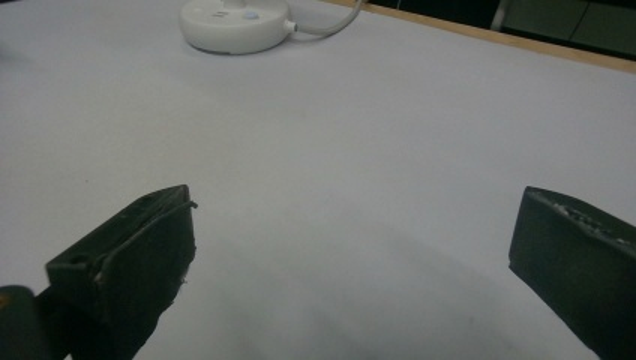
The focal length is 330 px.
Camera distance of the point at [174, 147], in millimeters? Just the number.
222

Less than 300 mm from the camera: is that where the point at [284, 270] is?
yes

the camera and the point at [312, 89] more than 700 mm apart?
no

Say which is more distant from the camera: the point at [593, 200] or the point at [333, 44].
point at [333, 44]

